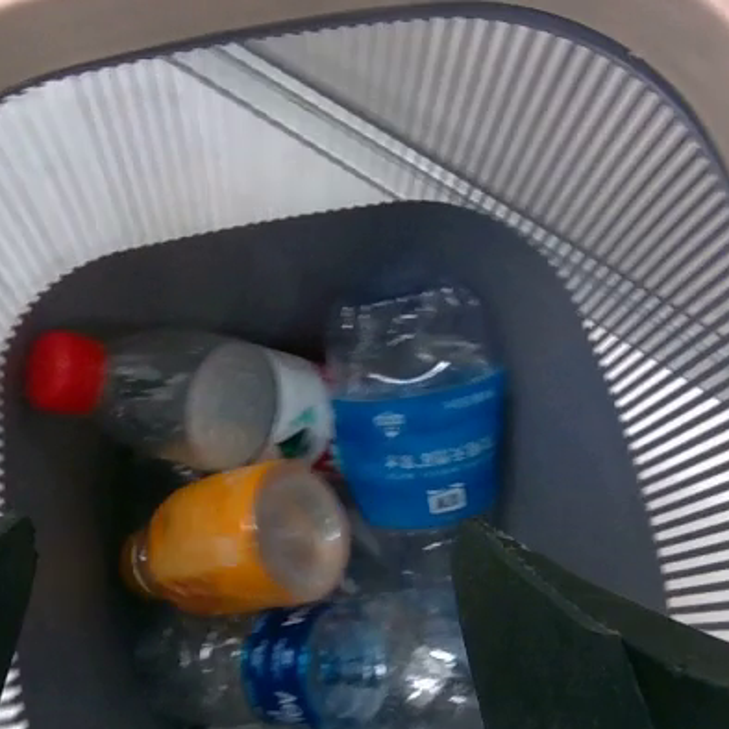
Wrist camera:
For someone standing opposite the camera and facing it, is the orange bottle near (254, 537) to their left or right of the blue-labelled bottle near (413, 369)?
right
If the blue-labelled bottle near (413, 369) were nudged slightly rightward in the image, would it get farther sideways from the red-capped bottle near (208, 402)?
yes
If the photo were flipped upside down, which of the orange bottle near (254, 537) or the blue-labelled bottle near (413, 369) would end up nearer the bottom edge?
the blue-labelled bottle
Reading the photo as a north-up map, which of the blue-labelled bottle near (413, 369) or the orange bottle near (254, 537) would you reach first when walking in from its northern edge?
the blue-labelled bottle
